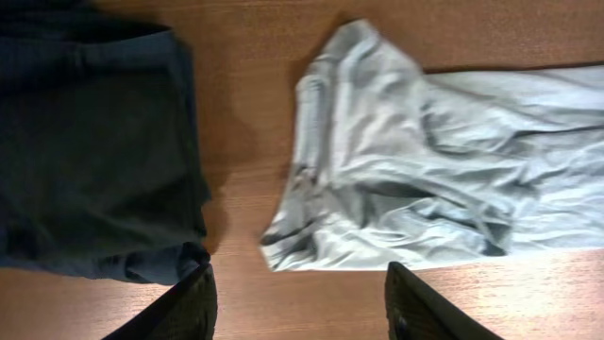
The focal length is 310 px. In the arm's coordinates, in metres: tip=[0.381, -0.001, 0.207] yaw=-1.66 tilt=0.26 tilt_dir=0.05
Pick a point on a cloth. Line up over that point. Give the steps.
Cloth: at (447, 174)
Going straight down, the gripper lands at: (310, 163)
Offset right in the picture: about 0.133 m
Offset up in the picture: about -0.007 m
Picture right, in the arm's axes = (cos(yaw), sin(yaw)) = (cos(-1.66), sin(-1.66)) = (-0.089, -0.996)
Picture up, in the arm's axes = (-sin(yaw), cos(yaw)) = (0.996, -0.089)
Move = offset right * picture right + offset up * picture up = 0.133 * (-0.089, -0.996) + (-0.007) * (0.996, -0.089) = (-0.019, -0.132) m
New position = tip + move = (0.381, -0.001) + (-0.019, -0.132) = (0.362, -0.133) m
Distance to move = sqrt((-0.019)^2 + (-0.132)^2) = 0.133 m
Lined up before moving (within 0.02 m)? 0.133 >= 0.02, so no
